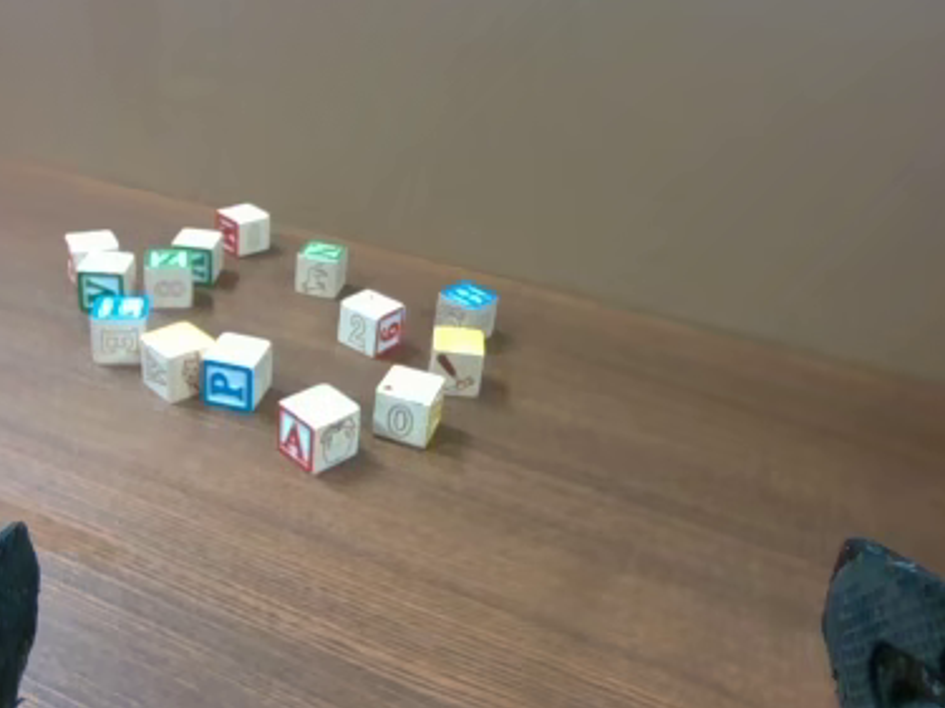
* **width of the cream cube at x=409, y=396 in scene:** 1.3in.
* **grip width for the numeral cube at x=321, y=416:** 1.5in.
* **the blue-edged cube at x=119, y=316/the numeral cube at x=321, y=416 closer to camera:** The numeral cube.
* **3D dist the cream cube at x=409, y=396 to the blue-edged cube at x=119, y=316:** 7.0in.
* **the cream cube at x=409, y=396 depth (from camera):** 16.6in.
